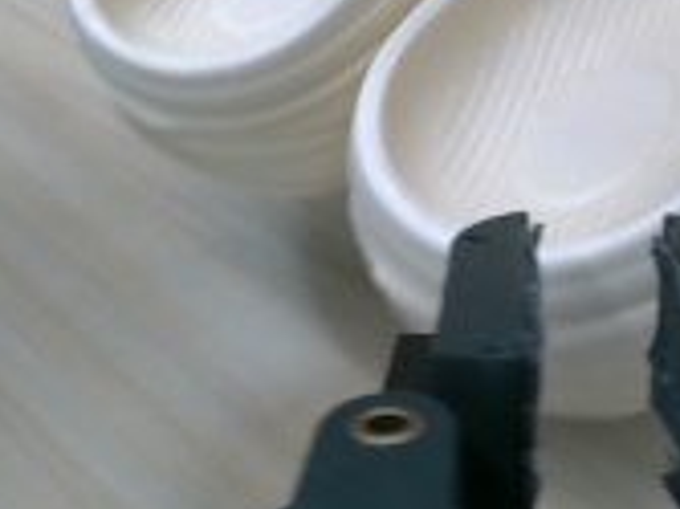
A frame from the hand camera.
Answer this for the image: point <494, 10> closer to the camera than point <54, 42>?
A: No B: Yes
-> B
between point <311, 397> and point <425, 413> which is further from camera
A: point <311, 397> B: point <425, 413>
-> A
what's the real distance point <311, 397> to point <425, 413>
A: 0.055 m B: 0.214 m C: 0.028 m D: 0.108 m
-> B
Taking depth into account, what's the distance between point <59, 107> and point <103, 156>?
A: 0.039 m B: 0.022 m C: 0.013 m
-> A
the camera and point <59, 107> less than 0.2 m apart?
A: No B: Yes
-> A
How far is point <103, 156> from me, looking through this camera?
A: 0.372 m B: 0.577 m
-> A
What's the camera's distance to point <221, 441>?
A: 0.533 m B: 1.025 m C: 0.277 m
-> C
